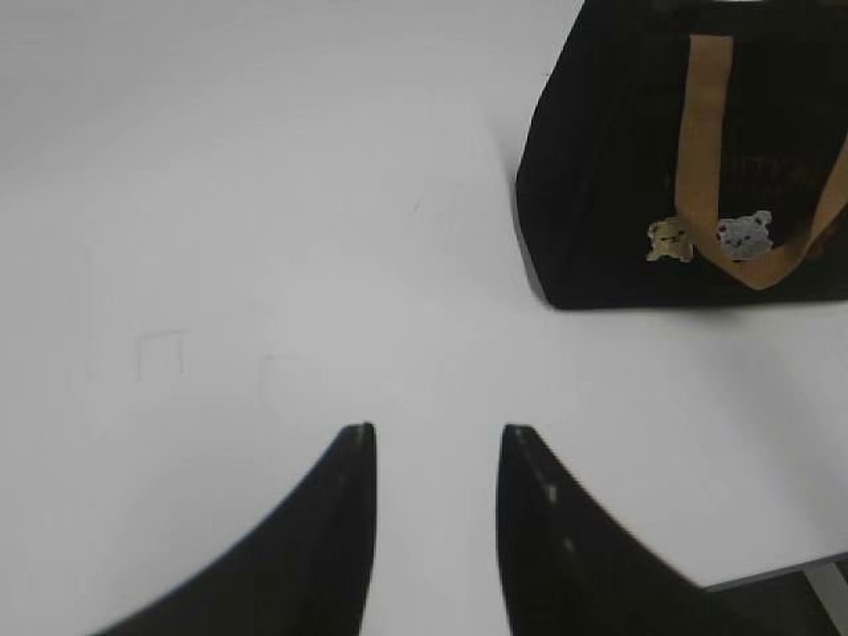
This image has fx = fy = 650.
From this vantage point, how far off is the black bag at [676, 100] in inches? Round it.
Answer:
Roughly 12 inches.
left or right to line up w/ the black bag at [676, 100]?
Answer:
Right.
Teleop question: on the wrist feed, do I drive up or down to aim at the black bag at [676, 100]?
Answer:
Up.
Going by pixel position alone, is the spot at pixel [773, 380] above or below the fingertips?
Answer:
Above.
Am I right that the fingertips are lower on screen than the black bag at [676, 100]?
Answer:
Yes.
